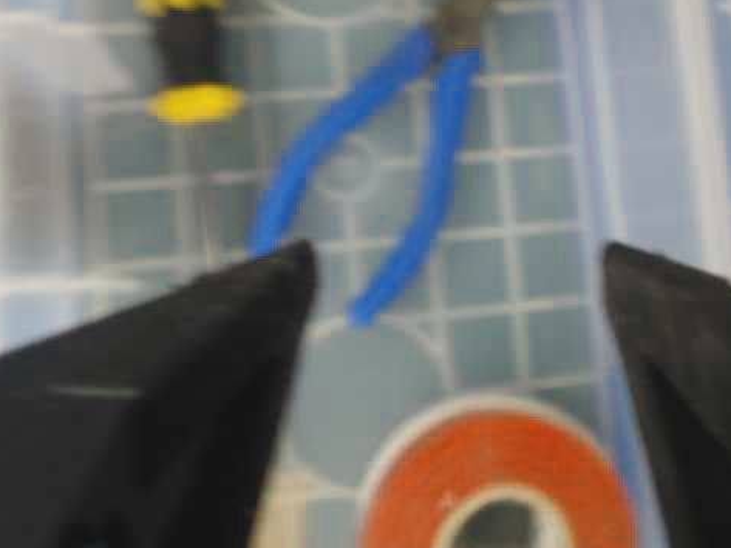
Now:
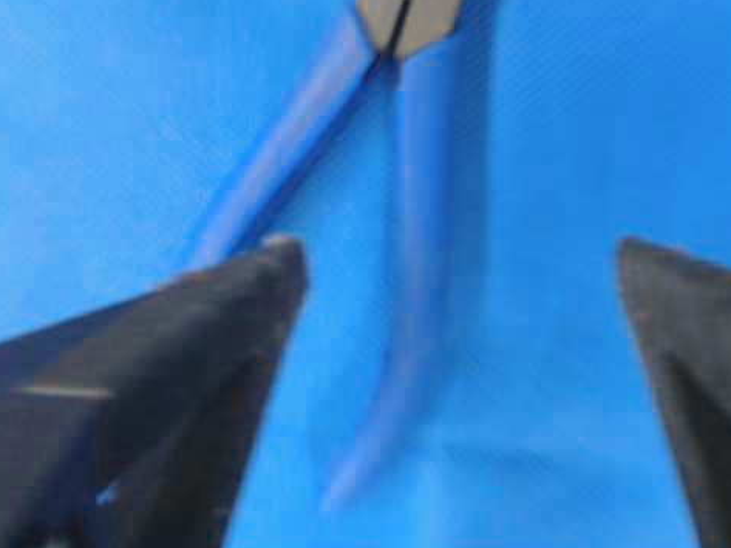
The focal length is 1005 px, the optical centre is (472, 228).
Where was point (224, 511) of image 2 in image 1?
on the gripper
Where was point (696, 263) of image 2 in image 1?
on the gripper
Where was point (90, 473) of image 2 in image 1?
on the gripper
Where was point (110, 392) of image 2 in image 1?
on the gripper
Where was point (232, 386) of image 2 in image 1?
on the gripper
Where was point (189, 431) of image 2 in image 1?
on the gripper
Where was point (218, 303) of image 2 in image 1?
on the gripper
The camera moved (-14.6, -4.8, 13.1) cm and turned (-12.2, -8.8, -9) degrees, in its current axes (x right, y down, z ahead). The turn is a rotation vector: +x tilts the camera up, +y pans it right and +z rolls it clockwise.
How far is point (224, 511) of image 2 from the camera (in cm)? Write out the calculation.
Match in image 1: it moves with the camera, so can't triangulate
Depth by eye ~ 12.4 cm
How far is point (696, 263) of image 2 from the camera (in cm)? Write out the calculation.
Match in image 1: it moves with the camera, so can't triangulate
Depth by eye ~ 13.6 cm
